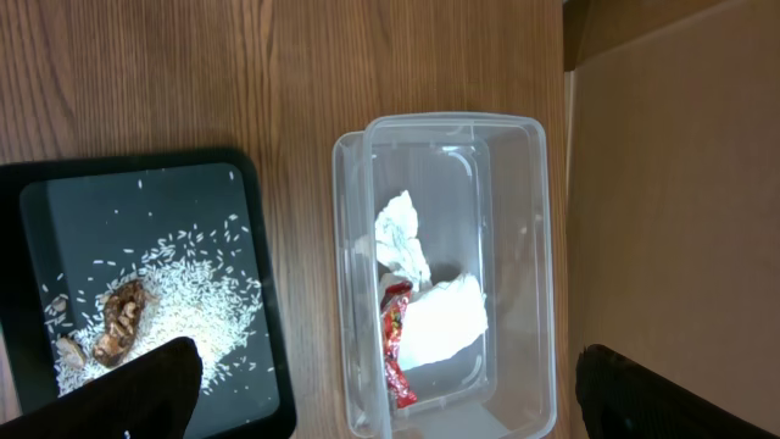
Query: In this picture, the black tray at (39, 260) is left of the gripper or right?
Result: left
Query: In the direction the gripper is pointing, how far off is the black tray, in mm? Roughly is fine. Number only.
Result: 193
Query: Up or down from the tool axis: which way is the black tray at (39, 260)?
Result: down
